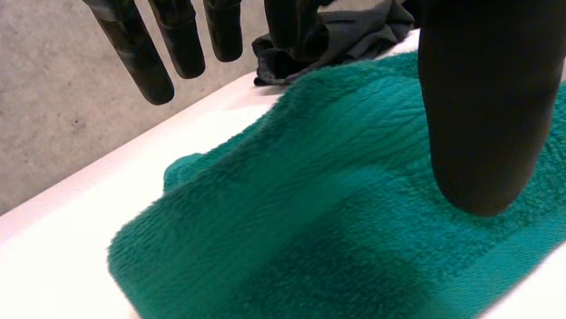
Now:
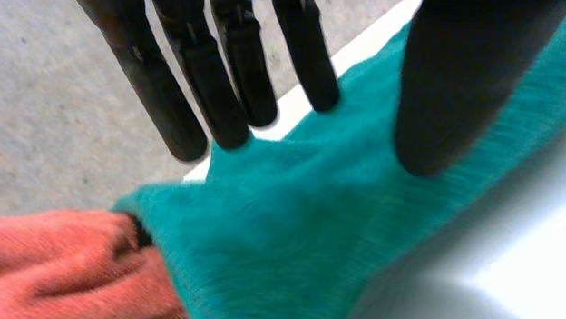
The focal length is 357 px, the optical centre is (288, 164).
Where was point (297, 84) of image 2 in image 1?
[105, 154]
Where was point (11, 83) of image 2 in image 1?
out of view
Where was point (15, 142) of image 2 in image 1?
out of view
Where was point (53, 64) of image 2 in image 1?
out of view
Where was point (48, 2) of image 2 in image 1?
out of view
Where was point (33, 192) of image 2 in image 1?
out of view
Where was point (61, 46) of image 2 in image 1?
out of view
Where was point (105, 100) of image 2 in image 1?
out of view
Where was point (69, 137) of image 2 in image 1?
out of view
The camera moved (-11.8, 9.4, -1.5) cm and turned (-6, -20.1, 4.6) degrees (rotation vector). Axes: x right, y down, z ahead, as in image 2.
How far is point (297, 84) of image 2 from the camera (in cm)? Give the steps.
Same point in image 1: (105, 154)
Lens distortion: small
With the camera's turn undone = (105, 154) rotated by (6, 20.1, -4.6) degrees = (242, 128)
Disparity in x = 242 - 297 = -55 px
Pixels from centre = 242 - 288 = -46 px
Depth = (focal length * move right - pixels from centre * move ahead) / disparity = (357 * (-11.8) - (-46) * (-1.5)) / (-55) = (-4212.6 - 69) / (-55) = -4281.6 / (-55) = 77.8 cm
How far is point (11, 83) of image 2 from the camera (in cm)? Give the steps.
Same point in image 1: out of view, so can't triangulate
Depth by eye ~ 53.1 cm
